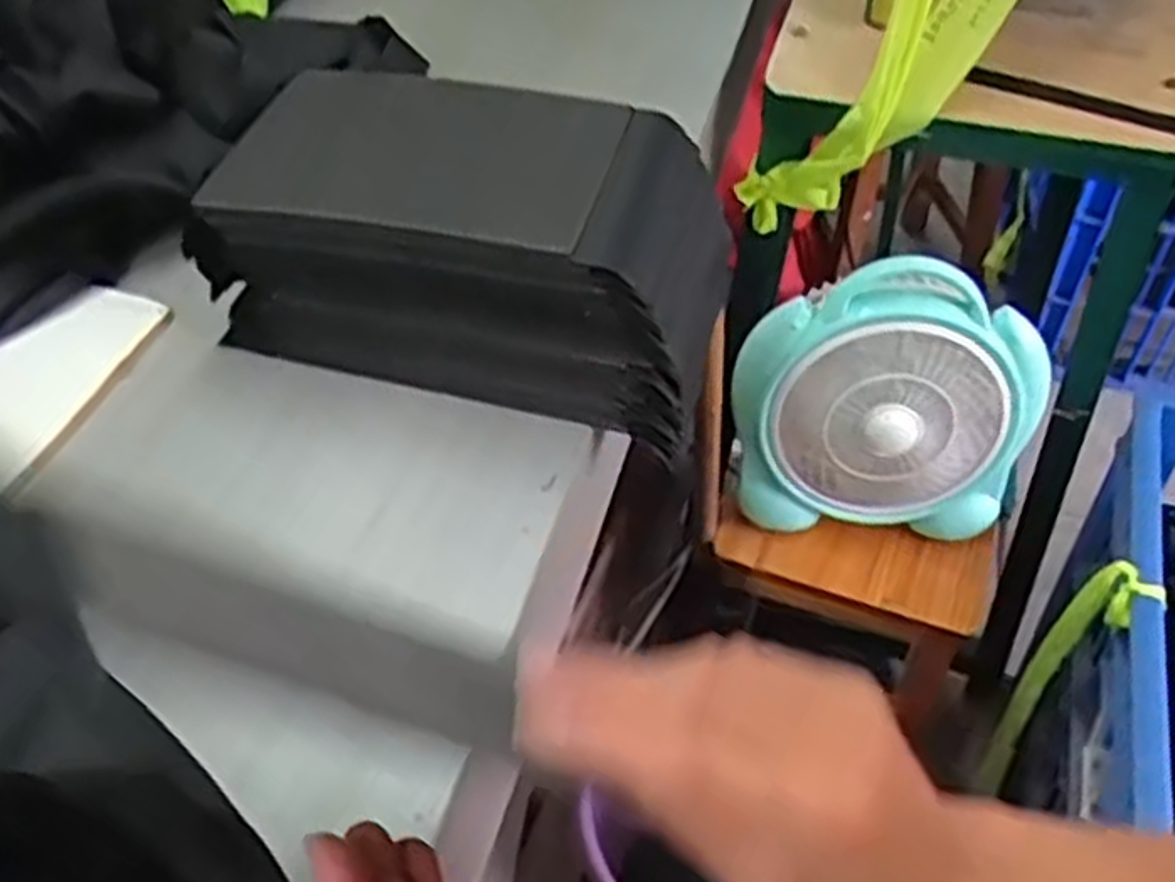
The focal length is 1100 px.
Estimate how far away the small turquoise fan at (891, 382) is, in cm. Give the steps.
Endpoints: (729, 392), (1051, 392)
Physical span ~ 26.2 cm
Span in pixels = 1051 - 729 = 322 px
Distance = focal length * physical span / span in pixels = 1100 * 26.2 / 322 = 89.5 cm
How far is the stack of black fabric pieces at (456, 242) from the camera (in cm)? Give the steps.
Endpoints: (211, 172), (723, 305)
Physical span ~ 32.0 cm
Span in pixels = sqrt((723 - 211)**2 + (305 - 172)**2) = 529 px
Distance = focal length * physical span / span in pixels = 1100 * 32.0 / 529 = 66.5 cm
